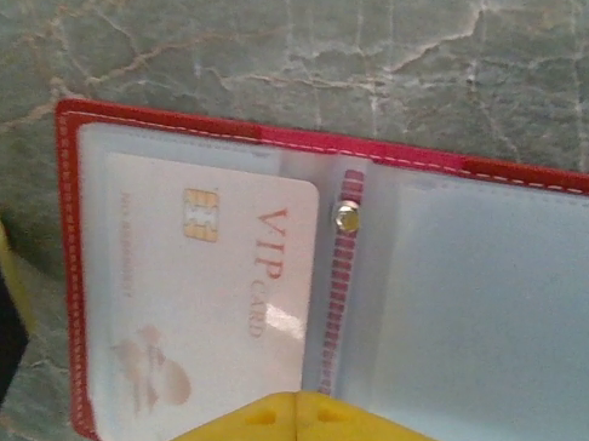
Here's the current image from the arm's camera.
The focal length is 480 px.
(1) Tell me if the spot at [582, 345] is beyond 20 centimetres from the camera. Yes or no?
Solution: No.
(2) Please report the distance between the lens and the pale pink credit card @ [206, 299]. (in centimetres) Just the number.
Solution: 12.1
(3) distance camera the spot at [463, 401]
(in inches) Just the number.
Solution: 4.0
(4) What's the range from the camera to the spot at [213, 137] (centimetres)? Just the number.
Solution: 11.2
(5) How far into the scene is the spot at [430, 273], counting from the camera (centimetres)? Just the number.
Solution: 9.9
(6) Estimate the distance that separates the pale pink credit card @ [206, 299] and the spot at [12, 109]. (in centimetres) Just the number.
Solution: 8.0
